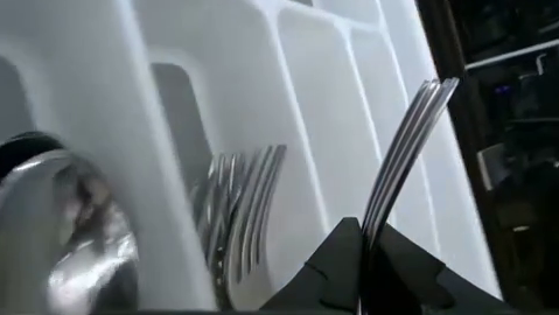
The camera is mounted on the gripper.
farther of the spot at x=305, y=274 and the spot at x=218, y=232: The spot at x=218, y=232.
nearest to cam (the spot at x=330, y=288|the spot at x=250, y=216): The spot at x=330, y=288.
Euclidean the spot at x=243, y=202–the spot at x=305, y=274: 9cm.
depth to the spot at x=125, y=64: 10cm.
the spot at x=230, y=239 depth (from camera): 15cm.
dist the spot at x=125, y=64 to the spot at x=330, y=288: 8cm.
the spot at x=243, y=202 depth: 16cm.
